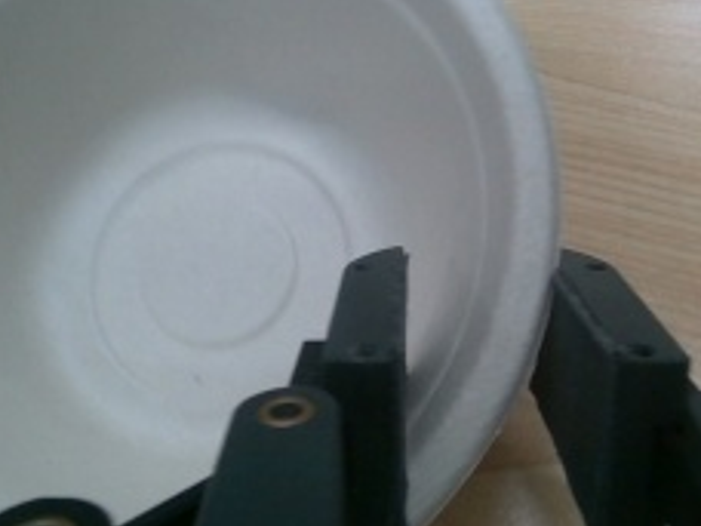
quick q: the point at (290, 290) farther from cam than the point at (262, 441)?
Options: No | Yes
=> Yes
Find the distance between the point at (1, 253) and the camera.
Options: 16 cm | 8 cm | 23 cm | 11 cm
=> 16 cm
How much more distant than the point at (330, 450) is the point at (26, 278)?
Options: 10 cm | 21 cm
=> 10 cm
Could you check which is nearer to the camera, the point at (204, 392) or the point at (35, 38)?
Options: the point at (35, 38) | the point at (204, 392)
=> the point at (204, 392)
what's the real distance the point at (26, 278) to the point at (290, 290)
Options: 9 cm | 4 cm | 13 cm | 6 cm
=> 6 cm
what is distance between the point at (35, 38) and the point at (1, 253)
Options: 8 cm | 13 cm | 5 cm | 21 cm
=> 5 cm
